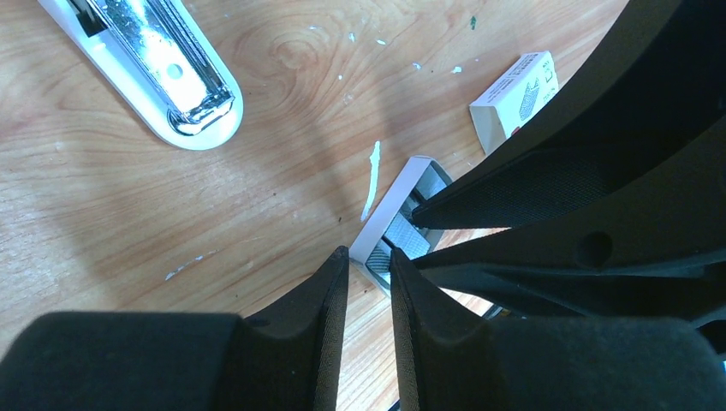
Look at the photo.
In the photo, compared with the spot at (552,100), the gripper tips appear lower.
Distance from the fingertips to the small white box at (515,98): 4.2 inches.
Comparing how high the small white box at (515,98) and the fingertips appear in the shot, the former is higher.
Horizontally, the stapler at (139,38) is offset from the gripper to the left.
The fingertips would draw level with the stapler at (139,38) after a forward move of 0.3 inches.
